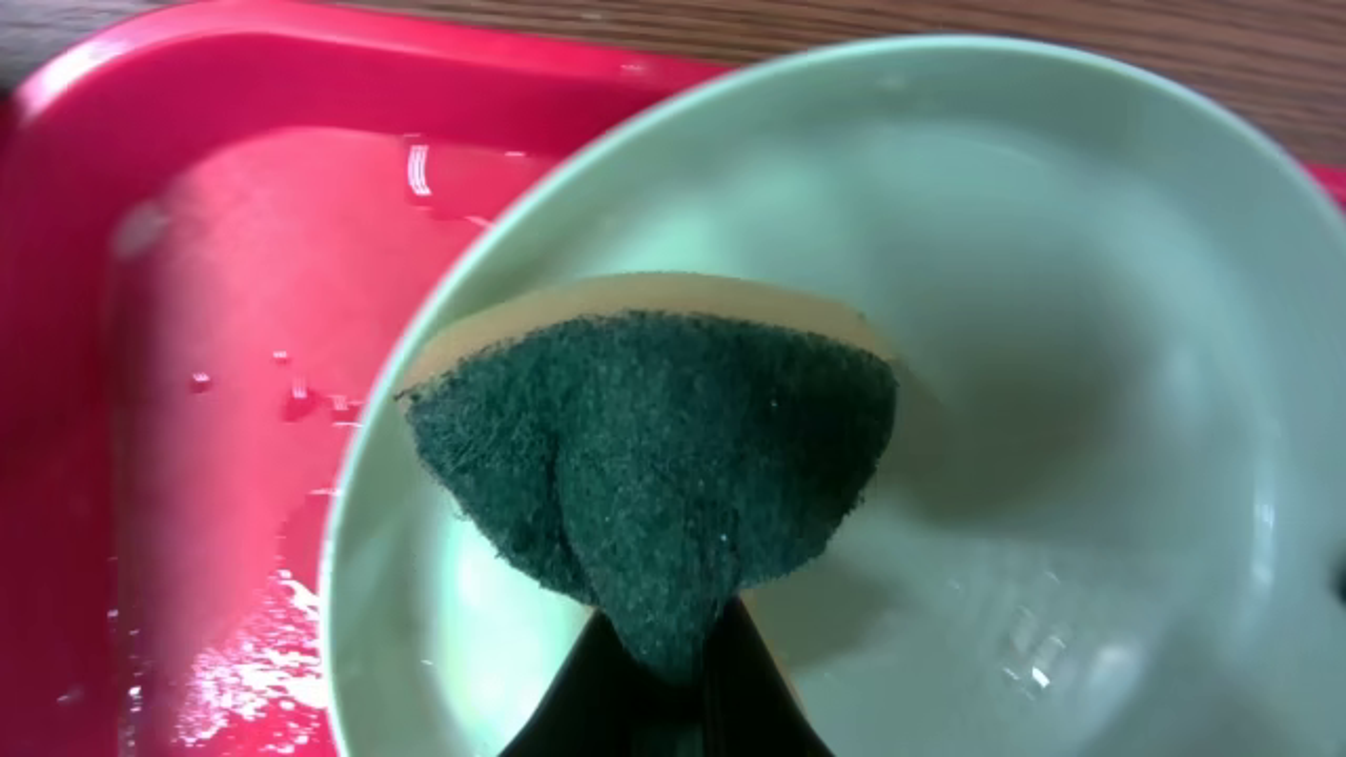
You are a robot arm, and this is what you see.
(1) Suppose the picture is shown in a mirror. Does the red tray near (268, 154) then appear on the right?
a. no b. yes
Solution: b. yes
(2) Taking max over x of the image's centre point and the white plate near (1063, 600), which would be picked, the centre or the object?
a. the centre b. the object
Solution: b. the object
